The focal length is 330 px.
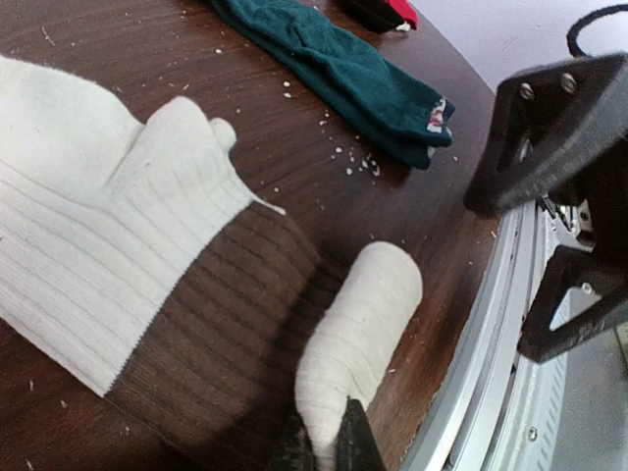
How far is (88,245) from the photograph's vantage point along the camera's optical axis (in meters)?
0.075

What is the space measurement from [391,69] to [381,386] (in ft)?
0.695

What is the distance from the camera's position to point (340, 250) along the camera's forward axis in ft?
0.452

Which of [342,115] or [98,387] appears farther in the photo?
[342,115]

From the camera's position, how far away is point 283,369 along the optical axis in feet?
0.318

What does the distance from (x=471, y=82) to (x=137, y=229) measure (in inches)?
19.66

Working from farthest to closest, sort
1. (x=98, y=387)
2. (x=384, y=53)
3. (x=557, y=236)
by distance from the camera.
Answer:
(x=557, y=236)
(x=384, y=53)
(x=98, y=387)

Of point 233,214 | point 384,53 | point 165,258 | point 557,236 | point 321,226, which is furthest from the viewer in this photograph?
point 557,236

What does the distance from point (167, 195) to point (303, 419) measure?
75 mm

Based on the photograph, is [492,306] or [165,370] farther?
[492,306]

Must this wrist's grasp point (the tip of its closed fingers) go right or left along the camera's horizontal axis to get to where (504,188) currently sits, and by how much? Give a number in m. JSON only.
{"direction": "right", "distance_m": 0.054}

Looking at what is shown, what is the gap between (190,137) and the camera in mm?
96

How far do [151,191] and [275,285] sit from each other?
0.163 ft

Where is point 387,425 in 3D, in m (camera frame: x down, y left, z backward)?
(0.070, -0.025, -0.114)

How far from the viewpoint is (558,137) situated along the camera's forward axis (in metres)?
0.079

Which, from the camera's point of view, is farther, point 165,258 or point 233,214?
point 233,214

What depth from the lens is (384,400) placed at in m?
0.118

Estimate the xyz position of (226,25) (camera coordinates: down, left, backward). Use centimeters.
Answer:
(-13.0, 5.7, -16.0)

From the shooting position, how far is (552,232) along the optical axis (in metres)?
0.336

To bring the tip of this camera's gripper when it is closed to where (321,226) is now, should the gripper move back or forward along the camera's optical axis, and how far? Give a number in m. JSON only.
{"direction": "forward", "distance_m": 0.043}

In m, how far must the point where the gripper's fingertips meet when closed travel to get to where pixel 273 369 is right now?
0.022

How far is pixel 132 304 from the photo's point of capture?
0.078 meters

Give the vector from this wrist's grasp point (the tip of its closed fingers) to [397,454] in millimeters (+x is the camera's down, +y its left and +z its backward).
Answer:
(31, -29, -18)

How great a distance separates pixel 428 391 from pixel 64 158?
0.166 metres

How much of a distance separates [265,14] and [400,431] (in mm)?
227

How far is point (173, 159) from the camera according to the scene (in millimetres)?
93

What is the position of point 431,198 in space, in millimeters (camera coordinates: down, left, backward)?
(-29, -68, -198)
